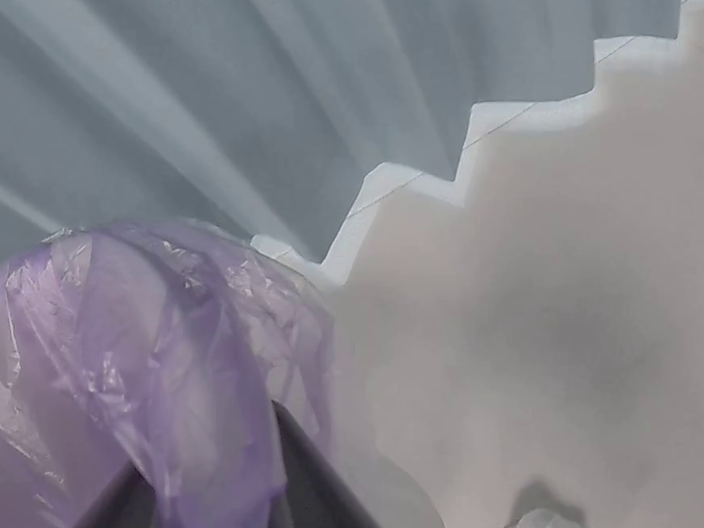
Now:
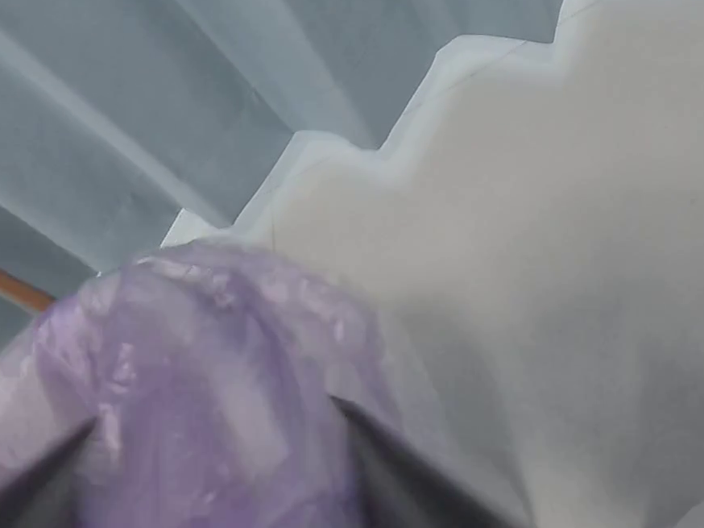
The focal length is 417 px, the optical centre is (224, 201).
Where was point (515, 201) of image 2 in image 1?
[418, 304]
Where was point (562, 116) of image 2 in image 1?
[455, 238]
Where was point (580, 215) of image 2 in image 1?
[461, 317]
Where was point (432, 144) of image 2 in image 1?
[360, 252]
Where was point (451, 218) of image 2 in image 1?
[374, 314]
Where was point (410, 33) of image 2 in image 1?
[344, 169]
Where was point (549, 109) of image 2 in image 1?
[446, 231]
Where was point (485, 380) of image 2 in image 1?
[399, 428]
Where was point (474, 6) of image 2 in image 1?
[394, 138]
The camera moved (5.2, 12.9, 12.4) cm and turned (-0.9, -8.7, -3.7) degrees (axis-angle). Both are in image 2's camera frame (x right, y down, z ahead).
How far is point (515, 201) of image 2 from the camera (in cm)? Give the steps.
In image 1: (418, 304)
Lens distortion: too large to triangulate
Estimated depth ≈ 29.1 cm
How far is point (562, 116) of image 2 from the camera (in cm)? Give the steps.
In image 1: (455, 238)
Lens distortion: too large to triangulate
Estimated depth ≈ 29.0 cm
